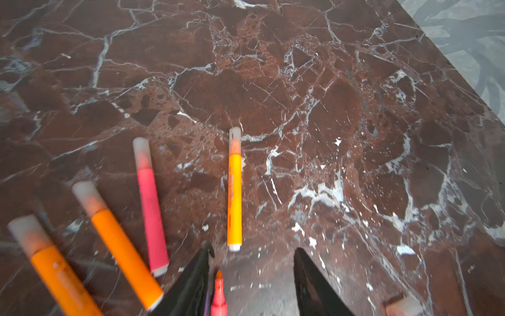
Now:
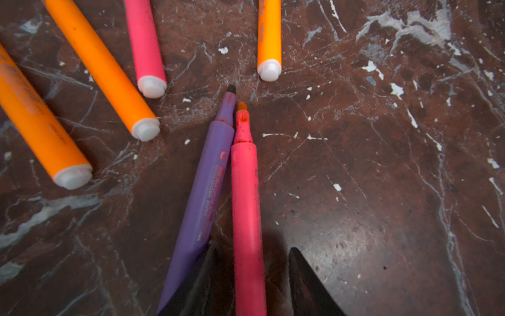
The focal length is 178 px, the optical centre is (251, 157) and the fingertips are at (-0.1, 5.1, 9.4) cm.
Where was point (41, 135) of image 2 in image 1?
out of view
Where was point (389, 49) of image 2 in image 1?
[307, 212]
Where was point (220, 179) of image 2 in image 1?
out of view
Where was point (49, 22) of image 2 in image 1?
[88, 220]
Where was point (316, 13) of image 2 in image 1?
[263, 192]
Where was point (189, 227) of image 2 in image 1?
out of view
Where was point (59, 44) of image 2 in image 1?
[94, 237]
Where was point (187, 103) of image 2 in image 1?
[181, 272]
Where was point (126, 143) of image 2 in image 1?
[140, 309]
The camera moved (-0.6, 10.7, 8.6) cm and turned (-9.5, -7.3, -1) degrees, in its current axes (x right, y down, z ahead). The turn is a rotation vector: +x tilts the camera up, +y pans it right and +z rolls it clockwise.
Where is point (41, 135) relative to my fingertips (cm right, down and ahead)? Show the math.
Match in image 1: out of view, so can't triangulate
Depth ≈ 9.0 cm
Right of the camera = (x - centre x) * depth / focal length = (41 - 251) * 9.0 / 178 = -10.6 cm
Down from the camera = (y - centre y) * depth / focal length = (135 - 157) * 9.0 / 178 = -1.1 cm
From the fingertips = (right, down, depth) - fingertips = (-10.6, -1.1, 9.0) - (-0.1, 5.1, 9.4) = (-10.5, -6.2, -0.4) cm
Is that point where the fingertips would close? no
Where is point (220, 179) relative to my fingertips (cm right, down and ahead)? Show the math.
Match in image 1: out of view, so can't triangulate
Depth ≈ 9.8 cm
Right of the camera = (x - centre x) * depth / focal length = (220 - 251) * 9.8 / 178 = -1.7 cm
Down from the camera = (y - centre y) * depth / focal length = (179 - 157) * 9.8 / 178 = 1.2 cm
From the fingertips = (right, down, depth) - fingertips = (-1.7, 1.2, 9.8) - (-0.1, 5.1, 9.4) = (-1.6, -3.9, 0.4) cm
Is that point where the fingertips would close? no
